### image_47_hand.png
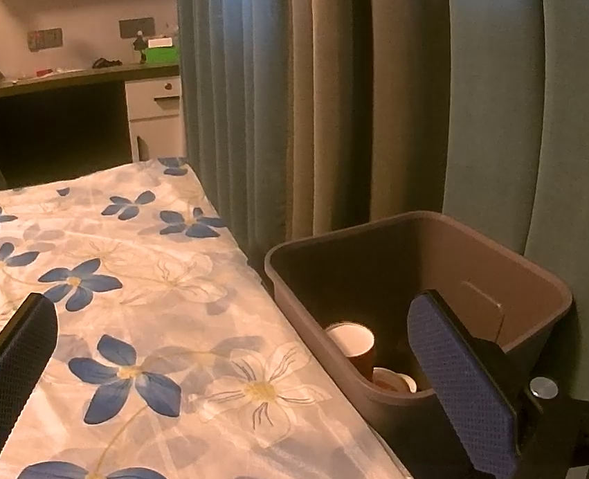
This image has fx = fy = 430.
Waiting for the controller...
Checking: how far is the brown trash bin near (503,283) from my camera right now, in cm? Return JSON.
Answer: {"result_cm": 41.4}
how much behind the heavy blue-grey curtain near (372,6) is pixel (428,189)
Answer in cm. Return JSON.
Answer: {"result_cm": 7.9}
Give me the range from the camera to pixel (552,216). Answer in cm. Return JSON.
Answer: {"result_cm": 35.2}
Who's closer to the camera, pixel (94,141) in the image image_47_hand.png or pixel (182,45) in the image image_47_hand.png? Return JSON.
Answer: {"result": "pixel (182,45) in the image image_47_hand.png"}
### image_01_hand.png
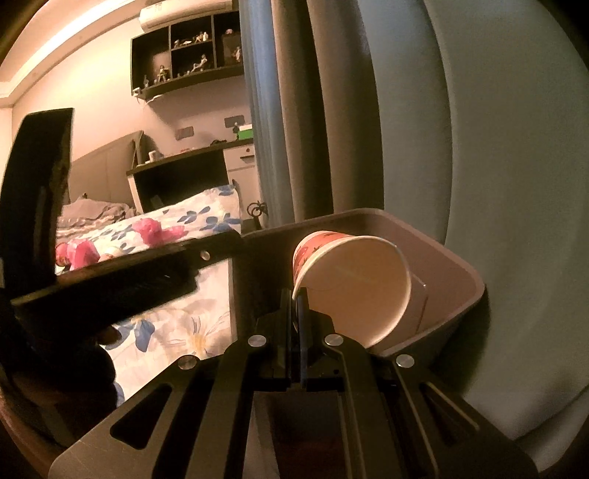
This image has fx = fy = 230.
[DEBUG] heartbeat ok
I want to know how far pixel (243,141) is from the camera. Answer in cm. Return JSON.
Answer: {"result_cm": 136.1}
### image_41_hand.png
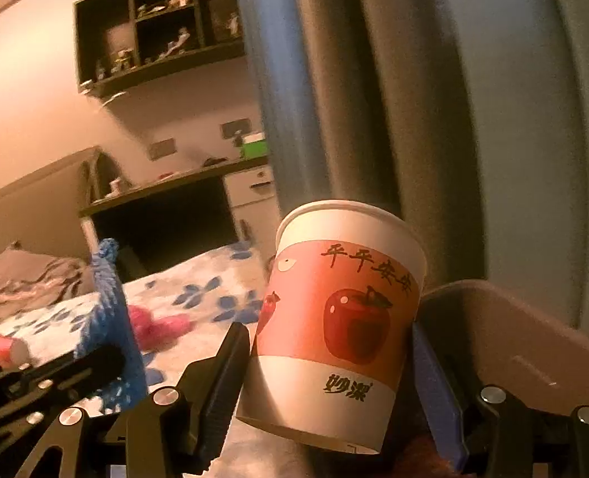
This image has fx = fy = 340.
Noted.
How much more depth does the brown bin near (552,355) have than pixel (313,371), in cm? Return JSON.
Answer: {"result_cm": 12.8}
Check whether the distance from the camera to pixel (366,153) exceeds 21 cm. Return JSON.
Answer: {"result": true}
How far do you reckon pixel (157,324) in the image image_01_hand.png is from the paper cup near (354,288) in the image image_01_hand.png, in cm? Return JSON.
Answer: {"result_cm": 22.6}
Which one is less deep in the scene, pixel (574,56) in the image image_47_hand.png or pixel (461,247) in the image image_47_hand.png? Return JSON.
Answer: {"result": "pixel (574,56) in the image image_47_hand.png"}
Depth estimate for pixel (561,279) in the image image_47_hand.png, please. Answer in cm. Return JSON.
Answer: {"result_cm": 35.2}
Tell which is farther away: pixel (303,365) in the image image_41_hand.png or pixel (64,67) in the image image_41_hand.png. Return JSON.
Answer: {"result": "pixel (64,67) in the image image_41_hand.png"}
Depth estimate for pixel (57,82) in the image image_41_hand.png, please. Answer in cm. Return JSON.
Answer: {"result_cm": 163.6}
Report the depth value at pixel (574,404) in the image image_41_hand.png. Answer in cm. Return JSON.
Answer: {"result_cm": 19.1}
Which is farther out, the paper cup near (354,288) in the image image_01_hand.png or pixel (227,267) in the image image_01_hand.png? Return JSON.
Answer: {"result": "pixel (227,267) in the image image_01_hand.png"}
